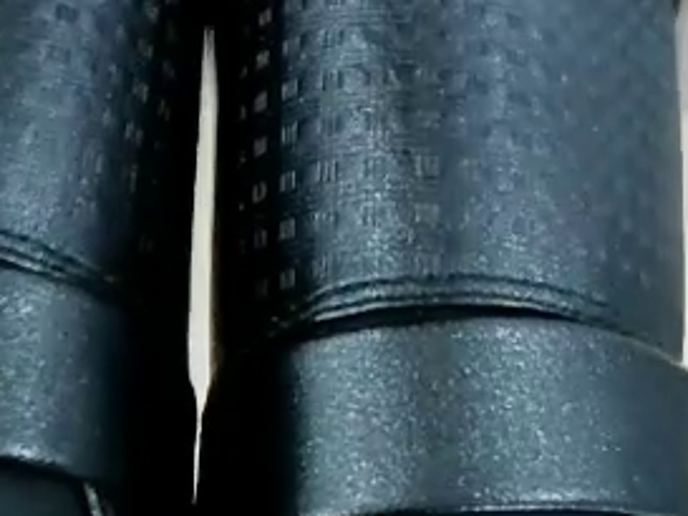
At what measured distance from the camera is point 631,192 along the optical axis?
11.6 centimetres

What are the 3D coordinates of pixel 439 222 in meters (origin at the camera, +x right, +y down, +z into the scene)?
(0.011, -0.004, 0.105)

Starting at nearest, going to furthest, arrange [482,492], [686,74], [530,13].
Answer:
1. [482,492]
2. [530,13]
3. [686,74]

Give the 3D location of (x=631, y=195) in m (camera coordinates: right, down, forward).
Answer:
(0.038, -0.009, 0.116)

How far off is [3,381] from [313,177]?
0.044 metres

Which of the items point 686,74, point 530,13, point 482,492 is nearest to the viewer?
point 482,492

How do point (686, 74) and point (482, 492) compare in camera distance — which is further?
point (686, 74)

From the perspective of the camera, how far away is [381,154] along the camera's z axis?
0.109 m

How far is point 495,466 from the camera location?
3.69 inches

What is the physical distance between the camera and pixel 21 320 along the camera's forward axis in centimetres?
9.4

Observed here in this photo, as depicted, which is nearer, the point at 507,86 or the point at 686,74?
the point at 507,86

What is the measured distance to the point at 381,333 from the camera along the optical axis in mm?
101

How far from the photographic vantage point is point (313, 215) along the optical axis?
110 millimetres

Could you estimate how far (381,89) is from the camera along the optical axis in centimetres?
11.1

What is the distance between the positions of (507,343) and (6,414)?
55 mm

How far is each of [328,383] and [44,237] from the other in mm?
36

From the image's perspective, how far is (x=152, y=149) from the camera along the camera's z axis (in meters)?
0.114

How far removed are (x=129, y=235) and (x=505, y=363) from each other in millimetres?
46

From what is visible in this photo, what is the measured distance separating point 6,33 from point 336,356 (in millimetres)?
54

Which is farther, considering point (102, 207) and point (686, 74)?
point (686, 74)

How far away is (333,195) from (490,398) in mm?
31

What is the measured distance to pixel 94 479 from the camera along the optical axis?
0.310ft

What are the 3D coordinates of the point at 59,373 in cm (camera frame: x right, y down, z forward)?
(-3.1, 1.2, 9.5)
